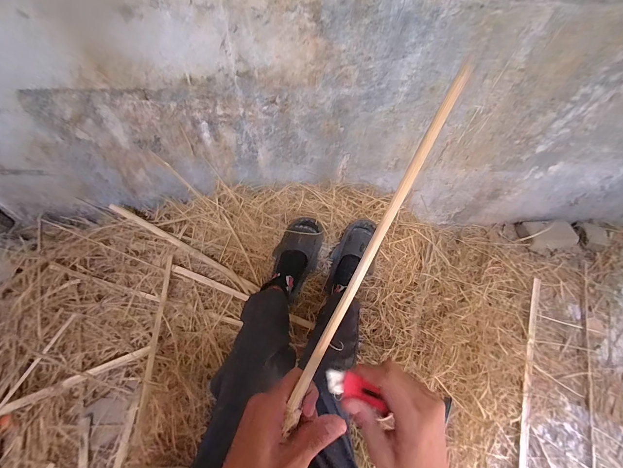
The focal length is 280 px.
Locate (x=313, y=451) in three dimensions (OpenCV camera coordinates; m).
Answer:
(0.002, 0.196, 0.249)

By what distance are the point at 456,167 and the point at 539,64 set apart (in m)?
0.324

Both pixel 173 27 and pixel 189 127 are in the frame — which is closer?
pixel 173 27

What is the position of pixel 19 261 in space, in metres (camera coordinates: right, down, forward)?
(-0.966, 0.092, 0.913)

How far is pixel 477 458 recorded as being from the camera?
2.387 ft

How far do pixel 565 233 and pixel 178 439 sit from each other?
1.525 meters

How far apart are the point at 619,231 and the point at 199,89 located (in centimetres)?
171.9

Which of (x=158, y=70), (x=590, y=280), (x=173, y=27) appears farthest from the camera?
(x=590, y=280)

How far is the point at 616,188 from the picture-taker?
1.025 m

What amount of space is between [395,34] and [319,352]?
0.664m

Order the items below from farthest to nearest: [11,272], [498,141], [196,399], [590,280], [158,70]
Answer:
[590,280] > [11,272] > [498,141] > [196,399] > [158,70]

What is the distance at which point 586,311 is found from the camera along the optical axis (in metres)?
1.002

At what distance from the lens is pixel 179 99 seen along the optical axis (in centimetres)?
70.1

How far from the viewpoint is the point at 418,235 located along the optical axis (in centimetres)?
94.7

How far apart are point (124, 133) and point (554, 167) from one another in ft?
4.432

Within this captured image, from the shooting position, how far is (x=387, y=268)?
96.2 centimetres

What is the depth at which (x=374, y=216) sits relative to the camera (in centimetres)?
95.4

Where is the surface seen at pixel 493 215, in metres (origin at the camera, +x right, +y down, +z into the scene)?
(0.754, -0.078, 1.149)

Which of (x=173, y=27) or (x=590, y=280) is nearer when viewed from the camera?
(x=173, y=27)

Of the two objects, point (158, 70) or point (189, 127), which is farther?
point (189, 127)

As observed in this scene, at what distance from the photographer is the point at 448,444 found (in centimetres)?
73.9

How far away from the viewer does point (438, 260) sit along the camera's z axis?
38.71 inches

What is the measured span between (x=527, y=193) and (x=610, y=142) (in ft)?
0.855
